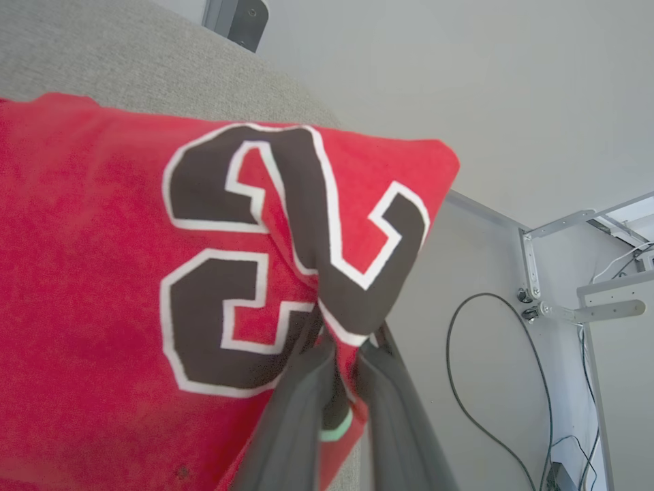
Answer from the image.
Input: The point at <221, 77> is how far from the camera in millimetres?
Output: 280 mm.
Input: How far away does the point at <28, 54> sit from the point where this was shot in millimetres?
Output: Looks like 200 mm.
Input: Can you tell how far the point at <189, 77> is from the camera in millimetres?
Output: That's 260 mm.
Input: Check whether the point at <3, 61> lies at a greater depth than the point at <150, 79>.
Output: no
Input: How far apart are the point at <221, 77> and the point at <3, 61> in real space, point to point in millimetres?
Output: About 137 mm, straight-line.
Input: From where this photo was taken, how far away is the point at <152, 46> in millimetres?
Output: Around 252 mm.
Input: what depth is the point at <100, 35> at
(in millimetres)
Output: I'd say 231 mm.
